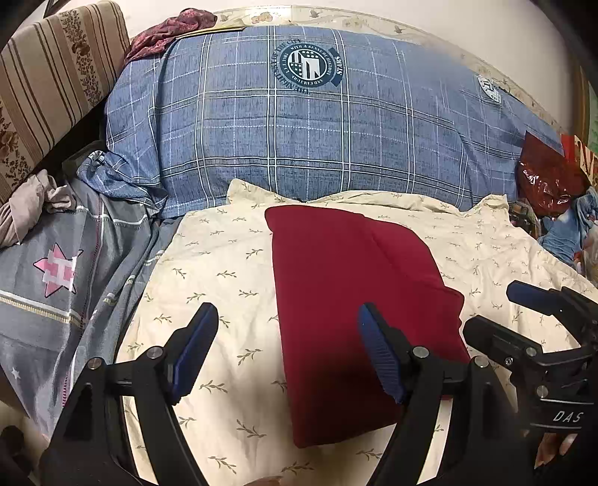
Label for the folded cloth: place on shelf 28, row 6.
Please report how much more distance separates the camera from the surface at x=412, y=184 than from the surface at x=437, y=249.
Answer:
about 12.3 cm
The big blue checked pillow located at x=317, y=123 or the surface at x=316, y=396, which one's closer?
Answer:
the surface at x=316, y=396
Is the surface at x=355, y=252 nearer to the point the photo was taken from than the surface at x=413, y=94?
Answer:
yes
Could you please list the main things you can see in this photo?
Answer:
I can see folded or bundled fabrics, a patterned sheet, a striped cushion-like item, a shiny plastic bag and some black gripper parts.
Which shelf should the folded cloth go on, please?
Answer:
Shelf 28.
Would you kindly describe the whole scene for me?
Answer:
A soft surface covered in printed fabric has a piece of plain cloth lying in the middle, with a large checked bundle behind it. More fabrics and a few odds and ends are piled at the sides. Black gripper arms with blue pads reach in from the bottom and right of the view.
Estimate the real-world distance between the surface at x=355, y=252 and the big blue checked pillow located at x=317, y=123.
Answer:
about 32.4 cm
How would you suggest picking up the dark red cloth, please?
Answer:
Gently pinch a loose edge of the cloth and lift it slowly, so that the fabric underneath isn't pulled along with it.
